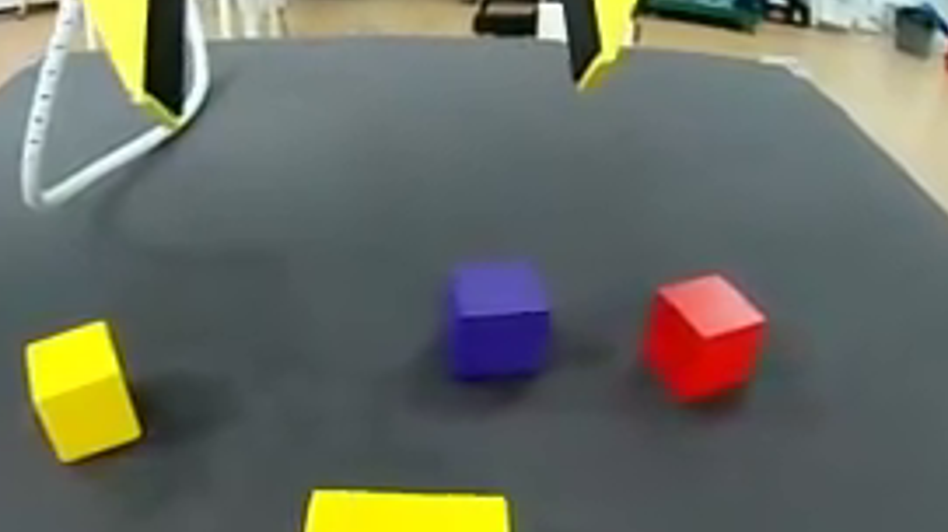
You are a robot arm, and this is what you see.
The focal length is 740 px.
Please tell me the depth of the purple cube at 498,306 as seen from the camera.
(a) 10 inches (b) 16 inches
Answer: (a)
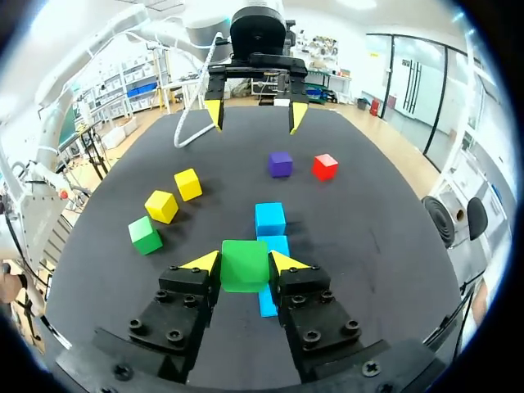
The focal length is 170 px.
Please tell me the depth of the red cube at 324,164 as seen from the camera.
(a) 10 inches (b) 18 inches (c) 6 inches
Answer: (a)
